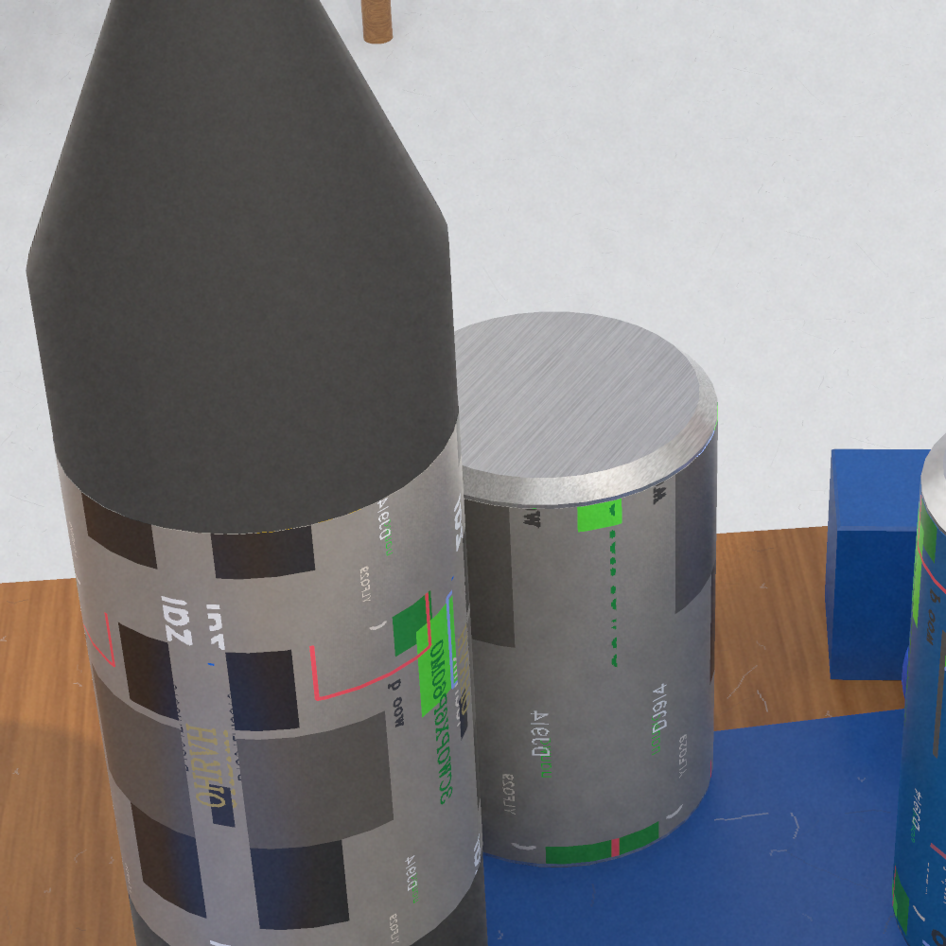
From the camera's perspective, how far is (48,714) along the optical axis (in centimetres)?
64.8

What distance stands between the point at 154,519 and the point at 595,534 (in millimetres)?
116

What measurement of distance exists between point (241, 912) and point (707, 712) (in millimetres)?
136

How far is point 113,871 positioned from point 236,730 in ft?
0.447

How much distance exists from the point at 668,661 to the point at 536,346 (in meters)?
0.076

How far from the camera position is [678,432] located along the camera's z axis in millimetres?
543

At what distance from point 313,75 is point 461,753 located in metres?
0.149

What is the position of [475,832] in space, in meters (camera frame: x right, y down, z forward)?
(0.000, 0.074, 0.532)

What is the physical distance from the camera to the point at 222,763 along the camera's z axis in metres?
0.484

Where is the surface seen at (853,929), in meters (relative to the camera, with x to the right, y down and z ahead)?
(0.085, 0.102, 0.574)

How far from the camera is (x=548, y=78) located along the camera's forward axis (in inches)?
92.94

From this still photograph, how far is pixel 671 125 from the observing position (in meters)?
2.274

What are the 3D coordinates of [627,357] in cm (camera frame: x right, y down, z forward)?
(3.4, -2.6, 56.8)

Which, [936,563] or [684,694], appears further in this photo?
[684,694]

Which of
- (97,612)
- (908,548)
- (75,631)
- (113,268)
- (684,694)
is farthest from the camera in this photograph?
(75,631)

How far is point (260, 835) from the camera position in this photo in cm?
49.3

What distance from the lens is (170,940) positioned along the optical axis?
522 millimetres

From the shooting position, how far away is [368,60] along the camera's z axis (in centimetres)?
240.8

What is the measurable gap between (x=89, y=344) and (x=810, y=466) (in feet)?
4.688

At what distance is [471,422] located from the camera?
55.0 centimetres

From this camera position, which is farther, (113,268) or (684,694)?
(684,694)

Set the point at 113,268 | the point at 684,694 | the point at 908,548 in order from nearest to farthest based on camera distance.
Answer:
the point at 113,268 → the point at 684,694 → the point at 908,548
